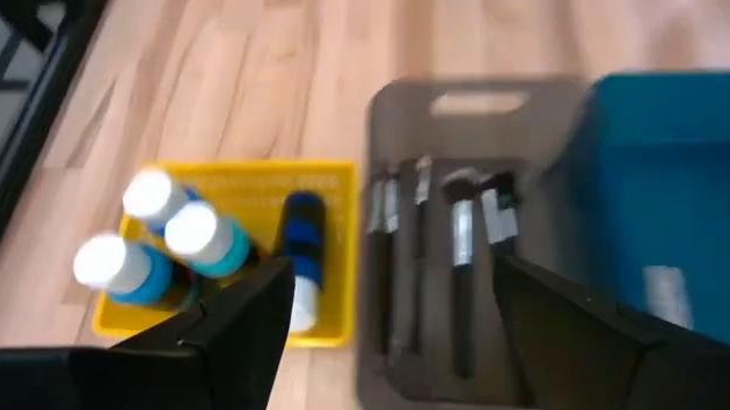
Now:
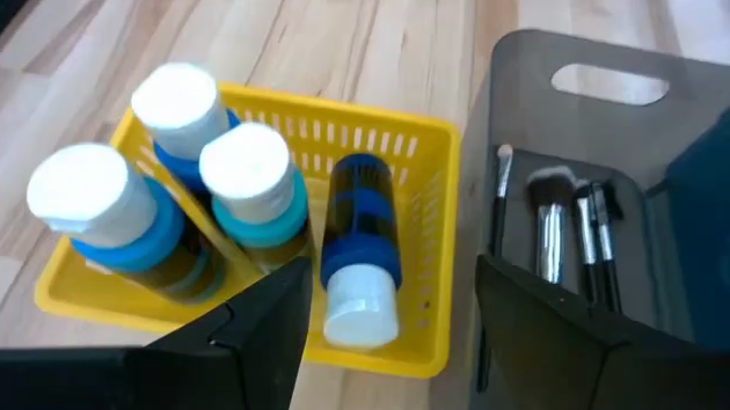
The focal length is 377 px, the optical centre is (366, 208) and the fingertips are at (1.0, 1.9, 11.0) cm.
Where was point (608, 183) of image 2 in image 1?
[510, 173]
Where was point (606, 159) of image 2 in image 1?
[507, 152]
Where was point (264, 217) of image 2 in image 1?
[214, 259]
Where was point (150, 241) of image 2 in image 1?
[150, 284]
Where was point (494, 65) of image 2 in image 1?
[373, 114]
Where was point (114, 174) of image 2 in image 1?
[117, 253]
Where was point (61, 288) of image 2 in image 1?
[108, 320]
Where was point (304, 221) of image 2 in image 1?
[248, 253]
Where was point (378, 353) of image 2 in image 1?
[305, 335]
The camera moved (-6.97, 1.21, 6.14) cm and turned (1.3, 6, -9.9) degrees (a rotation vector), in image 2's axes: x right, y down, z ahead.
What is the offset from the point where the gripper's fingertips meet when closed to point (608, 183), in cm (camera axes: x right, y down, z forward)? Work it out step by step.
Same point in image 1: (510, 173)
Lens distortion: small
With the camera's turn undone = (510, 173) rotated by (-1.3, -6, 9.9) degrees = (469, 204)
Parallax in x = 469 − 608 = -139 px
Pixels from centre = 469 − 366 = 103 px
Depth = (focal length × move right − pixels from centre × move ahead) ÷ parallax = (377 × (-6.97) − 103 × 6.14) ÷ (-139) = (-2627.69 − 632.42) ÷ (-139) = -3260.11 ÷ (-139) = 23.5 cm
Right of the camera ≈ 15.3 cm
Down from the camera ≈ -1.6 cm
From the fingertips = (right, down, depth) − fingertips = (15.3, -1.6, 23.5) − (1.0, 1.9, 11.0) = (14.3, -3.5, 12.5) cm
Between the fingers? no
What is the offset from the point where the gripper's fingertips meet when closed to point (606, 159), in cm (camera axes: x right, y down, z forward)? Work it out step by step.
Same point in image 1: (507, 152)
Lens distortion: small
With the camera's turn undone = (507, 152) rotated by (-1.3, -6, 9.9) degrees = (470, 183)
Parallax in x = 470 − 606 = -136 px
Pixels from centre = 470 − 366 = 104 px
Depth = (focal length × move right − pixels from centre × move ahead) ÷ parallax = (377 × (-6.97) − 104 × 6.14) ÷ (-136) = (-2627.69 − 638.56) ÷ (-136) = -3266.25 ÷ (-136) = 24.0 cm
Right of the camera ≈ 15.5 cm
Down from the camera ≈ -3.2 cm
From the fingertips = (right, down, depth) − fingertips = (15.5, -3.2, 24.0) − (1.0, 1.9, 11.0) = (14.5, -5.1, 13.0) cm
Between the fingers? no
